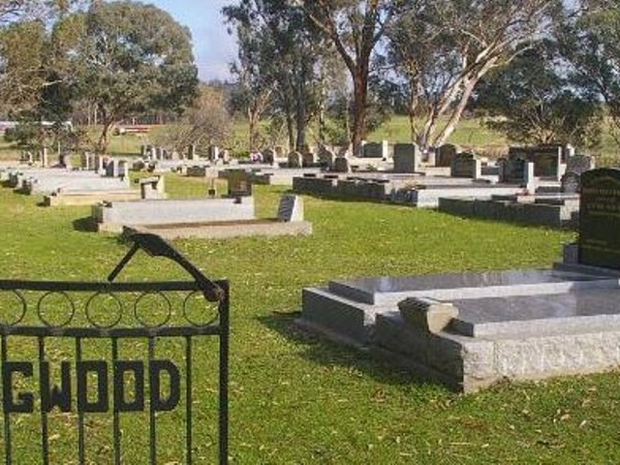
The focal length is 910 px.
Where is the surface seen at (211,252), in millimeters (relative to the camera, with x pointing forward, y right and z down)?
(13599, -1462, 296)

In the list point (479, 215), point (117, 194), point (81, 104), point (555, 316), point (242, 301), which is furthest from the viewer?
point (81, 104)

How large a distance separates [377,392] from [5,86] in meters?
37.3

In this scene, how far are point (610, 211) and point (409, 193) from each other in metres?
13.2

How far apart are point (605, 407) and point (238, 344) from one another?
10.2ft

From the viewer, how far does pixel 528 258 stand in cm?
1284

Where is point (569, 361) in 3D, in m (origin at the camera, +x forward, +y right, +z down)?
(6.67, 1.92, 0.96)

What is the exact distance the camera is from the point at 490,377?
6.37 metres

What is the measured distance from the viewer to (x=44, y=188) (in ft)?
83.2

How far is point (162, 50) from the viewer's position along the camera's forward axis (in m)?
62.1

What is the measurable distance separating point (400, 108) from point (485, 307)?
156ft

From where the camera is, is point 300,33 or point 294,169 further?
point 300,33

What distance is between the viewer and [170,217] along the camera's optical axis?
16505mm

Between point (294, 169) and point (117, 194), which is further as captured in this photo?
point (294, 169)

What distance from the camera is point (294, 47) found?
2007 inches

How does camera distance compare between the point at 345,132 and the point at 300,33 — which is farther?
the point at 345,132

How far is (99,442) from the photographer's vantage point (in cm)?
530

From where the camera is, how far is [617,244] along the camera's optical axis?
30.0 ft

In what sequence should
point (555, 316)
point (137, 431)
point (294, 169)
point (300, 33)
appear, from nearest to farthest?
point (137, 431), point (555, 316), point (294, 169), point (300, 33)

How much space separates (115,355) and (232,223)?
41.6 ft

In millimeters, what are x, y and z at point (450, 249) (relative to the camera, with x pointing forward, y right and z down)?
(13893, 2164, 260)

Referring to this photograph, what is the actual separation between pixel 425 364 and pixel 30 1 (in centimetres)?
3655

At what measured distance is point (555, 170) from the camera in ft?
90.8
